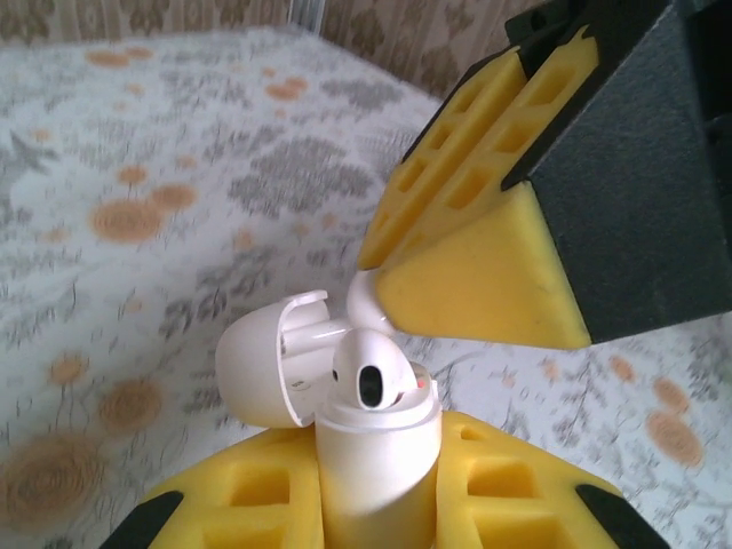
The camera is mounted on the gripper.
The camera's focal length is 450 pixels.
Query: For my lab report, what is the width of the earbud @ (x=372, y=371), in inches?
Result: 0.5
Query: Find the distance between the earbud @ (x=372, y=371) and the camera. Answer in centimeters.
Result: 6.7
